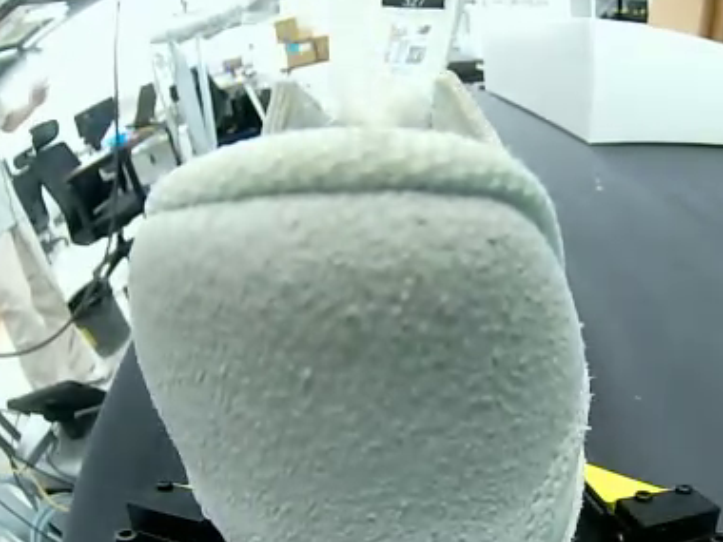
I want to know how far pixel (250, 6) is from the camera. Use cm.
134.9 centimeters.

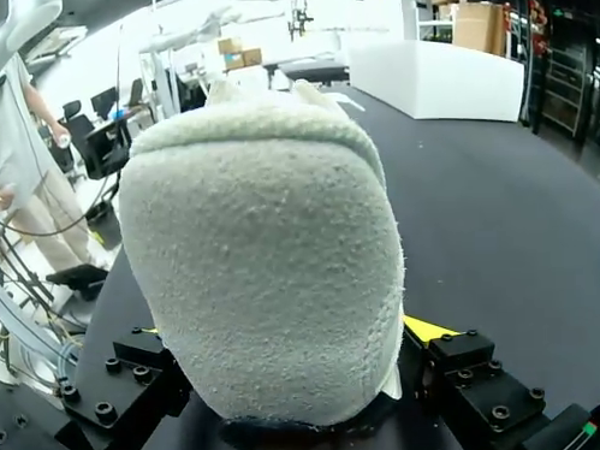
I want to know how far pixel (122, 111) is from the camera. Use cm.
136.8 centimeters.

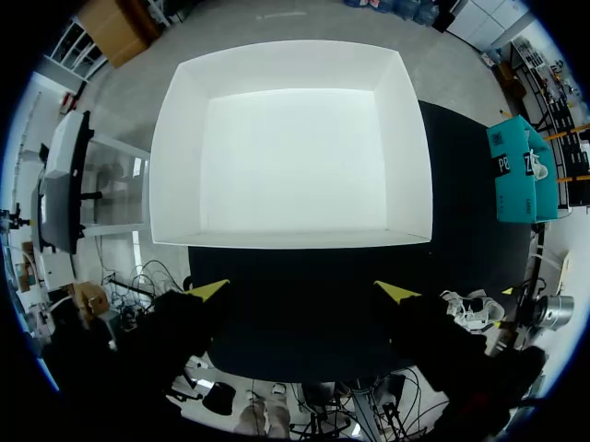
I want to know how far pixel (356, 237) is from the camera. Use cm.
27.5 centimeters.

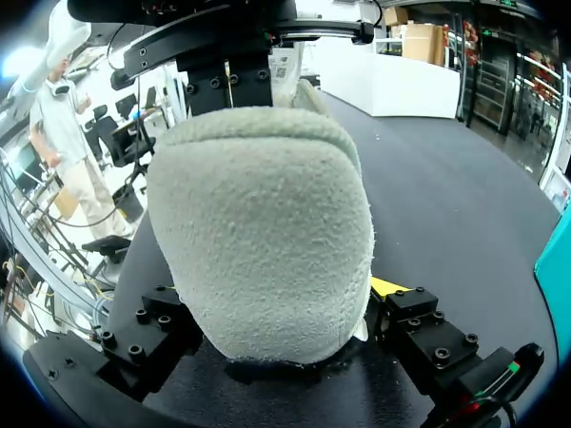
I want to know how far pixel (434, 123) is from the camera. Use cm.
34.2 centimeters.

